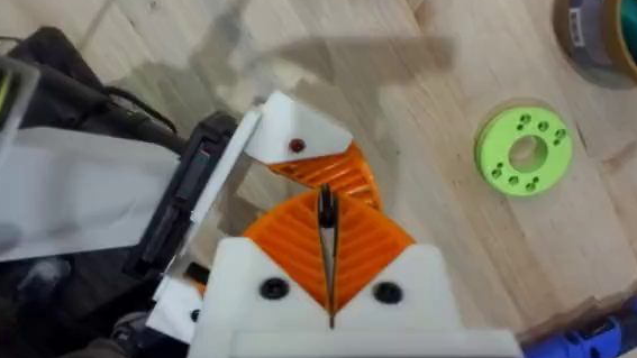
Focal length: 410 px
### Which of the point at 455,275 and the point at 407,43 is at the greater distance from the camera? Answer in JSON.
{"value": "point at 455,275"}

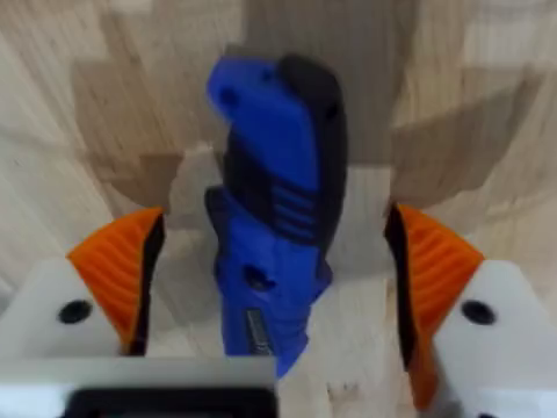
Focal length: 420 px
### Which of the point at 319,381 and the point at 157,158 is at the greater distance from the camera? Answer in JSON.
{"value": "point at 319,381"}

